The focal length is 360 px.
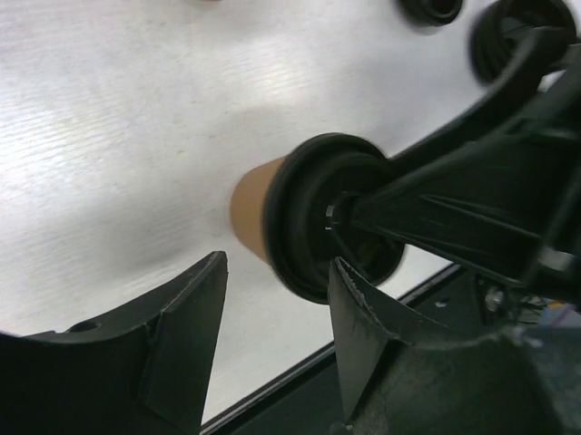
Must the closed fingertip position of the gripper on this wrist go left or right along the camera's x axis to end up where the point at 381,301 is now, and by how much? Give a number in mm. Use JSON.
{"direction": "right", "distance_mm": 30}

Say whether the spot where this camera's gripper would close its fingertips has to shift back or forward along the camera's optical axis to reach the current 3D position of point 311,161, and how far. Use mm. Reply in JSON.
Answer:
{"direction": "forward", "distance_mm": 20}

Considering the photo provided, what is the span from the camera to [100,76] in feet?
0.68

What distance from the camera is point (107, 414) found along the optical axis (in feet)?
0.20

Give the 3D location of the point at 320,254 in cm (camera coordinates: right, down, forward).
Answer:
(1.5, 1.6, 17.1)

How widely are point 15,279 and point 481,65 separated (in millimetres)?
427

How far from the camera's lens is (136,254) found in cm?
22.7

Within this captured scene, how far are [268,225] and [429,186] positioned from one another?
7.4 centimetres

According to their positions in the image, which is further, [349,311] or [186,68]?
[186,68]

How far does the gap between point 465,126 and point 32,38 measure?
237mm

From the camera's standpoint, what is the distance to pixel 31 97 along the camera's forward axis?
0.633 feet

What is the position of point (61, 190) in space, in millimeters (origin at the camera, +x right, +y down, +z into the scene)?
(-131, -18, 204)

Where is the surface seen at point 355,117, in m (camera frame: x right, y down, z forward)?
(0.056, -0.088, 0.301)

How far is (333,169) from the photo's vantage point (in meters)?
0.17

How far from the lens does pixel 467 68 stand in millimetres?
365

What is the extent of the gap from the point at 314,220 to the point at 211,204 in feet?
0.34

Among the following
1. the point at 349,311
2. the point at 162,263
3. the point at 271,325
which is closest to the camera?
the point at 349,311

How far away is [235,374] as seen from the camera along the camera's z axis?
269mm

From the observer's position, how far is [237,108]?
0.25 m

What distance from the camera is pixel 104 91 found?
0.21 metres

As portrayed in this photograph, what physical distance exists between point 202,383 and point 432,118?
324 millimetres

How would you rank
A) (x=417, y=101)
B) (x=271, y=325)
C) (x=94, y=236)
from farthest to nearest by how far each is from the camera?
1. (x=417, y=101)
2. (x=271, y=325)
3. (x=94, y=236)

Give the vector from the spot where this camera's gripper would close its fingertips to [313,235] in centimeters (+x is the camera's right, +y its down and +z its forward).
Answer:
(1.7, -1.1, 1.7)

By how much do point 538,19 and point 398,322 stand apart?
1.387 ft

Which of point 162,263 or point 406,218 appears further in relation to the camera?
point 162,263

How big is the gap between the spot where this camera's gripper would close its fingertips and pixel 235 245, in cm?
11.4

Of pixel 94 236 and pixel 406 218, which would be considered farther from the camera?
pixel 94 236
